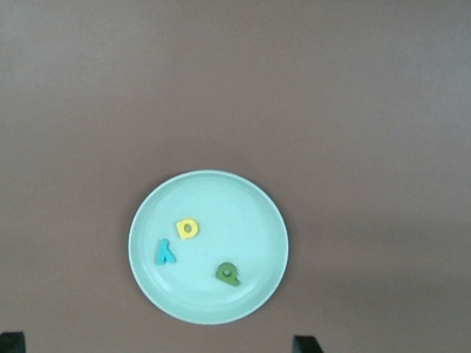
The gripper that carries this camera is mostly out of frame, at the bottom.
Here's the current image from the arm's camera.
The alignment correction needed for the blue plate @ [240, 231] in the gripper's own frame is 7.6 cm right and 5.4 cm down.
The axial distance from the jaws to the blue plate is 41.1 cm.
